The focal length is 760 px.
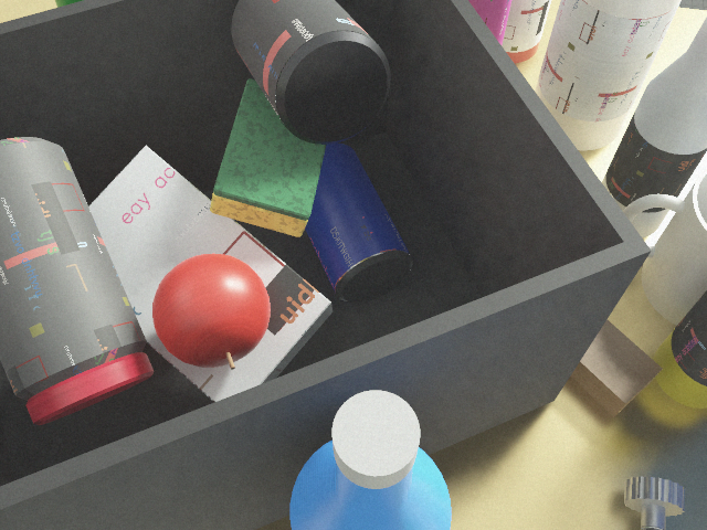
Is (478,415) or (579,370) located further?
(579,370)

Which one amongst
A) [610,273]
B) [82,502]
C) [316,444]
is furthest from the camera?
[316,444]

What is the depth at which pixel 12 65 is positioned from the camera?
48.9 cm

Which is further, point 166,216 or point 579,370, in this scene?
point 579,370

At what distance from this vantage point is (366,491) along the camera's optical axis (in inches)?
10.66

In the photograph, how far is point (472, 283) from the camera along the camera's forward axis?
626 millimetres

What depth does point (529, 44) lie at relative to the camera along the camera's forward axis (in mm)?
739

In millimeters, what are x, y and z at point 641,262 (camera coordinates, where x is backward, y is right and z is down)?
(-396, 150, -1)

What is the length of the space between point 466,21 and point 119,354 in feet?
0.948

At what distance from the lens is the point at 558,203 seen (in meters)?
0.442

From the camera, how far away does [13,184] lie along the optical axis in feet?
1.345

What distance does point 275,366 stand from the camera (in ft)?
1.540

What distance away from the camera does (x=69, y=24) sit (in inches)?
18.96

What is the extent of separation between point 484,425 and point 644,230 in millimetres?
228

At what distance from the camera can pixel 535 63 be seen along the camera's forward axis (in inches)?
29.74

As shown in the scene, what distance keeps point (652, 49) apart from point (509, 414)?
311 mm

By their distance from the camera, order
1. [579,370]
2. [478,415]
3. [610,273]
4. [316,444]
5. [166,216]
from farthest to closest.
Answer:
[579,370], [478,415], [166,216], [316,444], [610,273]

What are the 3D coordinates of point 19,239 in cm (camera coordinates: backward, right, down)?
(-40.5, -17.9, -1.4)

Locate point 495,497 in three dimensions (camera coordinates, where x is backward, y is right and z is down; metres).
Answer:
(-0.541, 0.101, 0.166)

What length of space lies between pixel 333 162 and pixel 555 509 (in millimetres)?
309

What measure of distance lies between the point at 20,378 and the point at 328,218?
260 millimetres

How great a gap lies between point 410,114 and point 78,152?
26.4 centimetres
